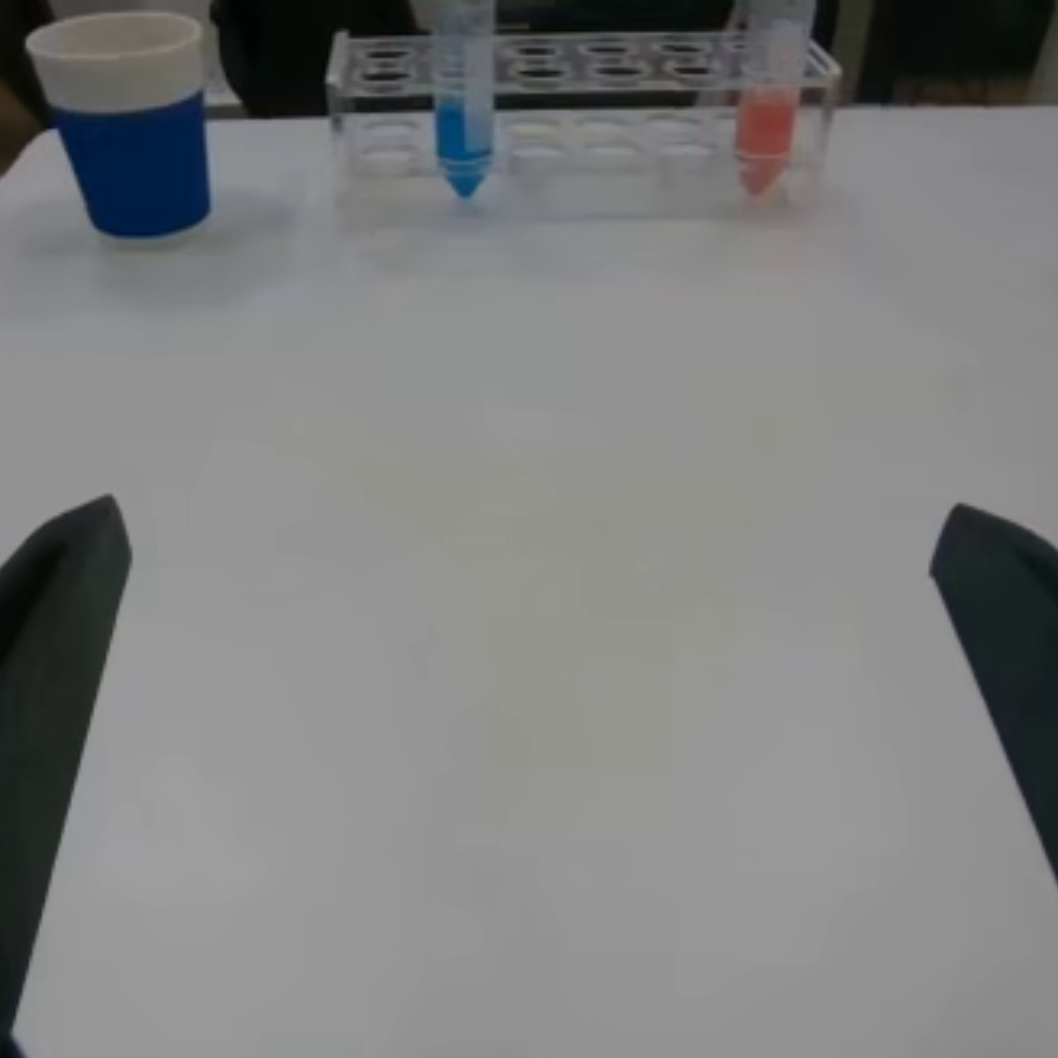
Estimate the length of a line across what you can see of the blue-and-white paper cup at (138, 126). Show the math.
Physical size ≈ 6.4 cm
Edges: (60, 130), (205, 123)
Size in the image = √((205 − 60)² + (130 − 123)²) = 145 px
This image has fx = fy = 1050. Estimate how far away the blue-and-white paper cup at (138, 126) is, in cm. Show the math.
Distance from the camera = focal length × physical size ÷ size in the image = 1050 × 6.4 ÷ 145 = 46.3 cm
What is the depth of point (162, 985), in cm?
23.0
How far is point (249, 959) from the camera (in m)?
0.234
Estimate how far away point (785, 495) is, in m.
0.357
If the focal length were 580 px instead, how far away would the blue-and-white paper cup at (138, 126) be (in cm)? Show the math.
Distance from the camera = focal length × physical size ÷ size in the image = 580 × 6.4 ÷ 145 = 25.6 cm
